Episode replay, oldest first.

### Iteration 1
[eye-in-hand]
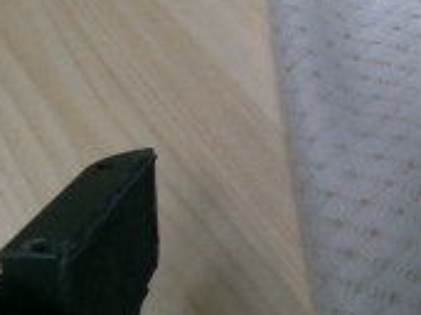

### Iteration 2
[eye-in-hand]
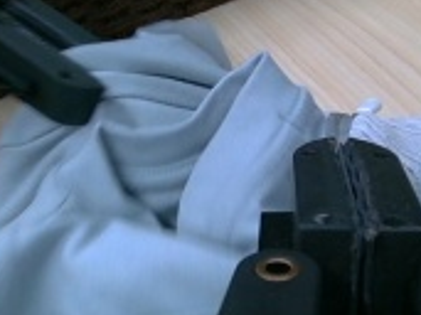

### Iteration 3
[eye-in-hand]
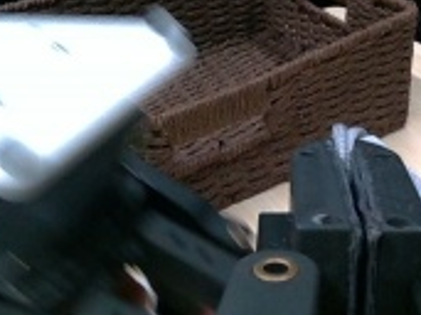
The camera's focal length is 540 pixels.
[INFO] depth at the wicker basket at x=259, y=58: 627 millimetres.
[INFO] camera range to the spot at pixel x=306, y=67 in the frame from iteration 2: 324 millimetres.
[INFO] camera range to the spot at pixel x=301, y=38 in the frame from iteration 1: 135 millimetres.
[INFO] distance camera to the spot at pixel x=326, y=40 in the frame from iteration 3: 556 millimetres.
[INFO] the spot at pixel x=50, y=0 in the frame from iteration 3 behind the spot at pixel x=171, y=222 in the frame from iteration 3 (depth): 360 millimetres.
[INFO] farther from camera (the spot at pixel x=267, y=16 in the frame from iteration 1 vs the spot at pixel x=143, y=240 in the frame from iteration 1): The spot at pixel x=267, y=16 in the frame from iteration 1.
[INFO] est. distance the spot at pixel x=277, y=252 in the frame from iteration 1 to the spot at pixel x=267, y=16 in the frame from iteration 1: 65 millimetres.
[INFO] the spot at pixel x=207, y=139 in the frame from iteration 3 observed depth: 394 millimetres.
